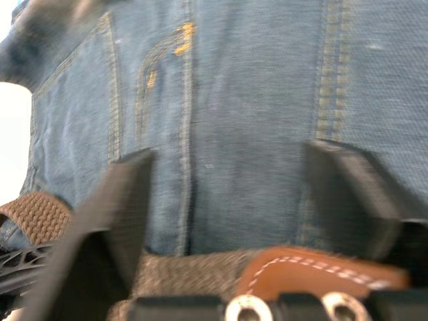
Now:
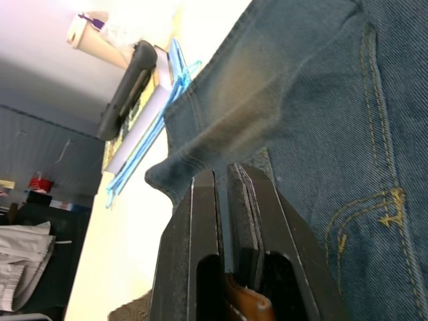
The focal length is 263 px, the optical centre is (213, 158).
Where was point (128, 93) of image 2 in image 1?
out of view
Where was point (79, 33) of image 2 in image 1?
out of view
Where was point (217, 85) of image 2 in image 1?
out of view
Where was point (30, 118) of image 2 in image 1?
out of view
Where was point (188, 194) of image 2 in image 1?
on the gripper
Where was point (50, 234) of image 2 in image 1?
out of view
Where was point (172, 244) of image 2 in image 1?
on the gripper
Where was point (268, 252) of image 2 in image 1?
on the gripper
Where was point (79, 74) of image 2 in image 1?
out of view
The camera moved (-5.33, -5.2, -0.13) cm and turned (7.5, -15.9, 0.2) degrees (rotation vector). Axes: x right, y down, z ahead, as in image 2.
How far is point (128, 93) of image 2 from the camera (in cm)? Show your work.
Same point in image 1: out of view, so can't triangulate
Estimated depth ≈ 51.8 cm
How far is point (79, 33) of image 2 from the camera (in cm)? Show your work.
Same point in image 1: out of view, so can't triangulate
Estimated depth ≈ 62.1 cm
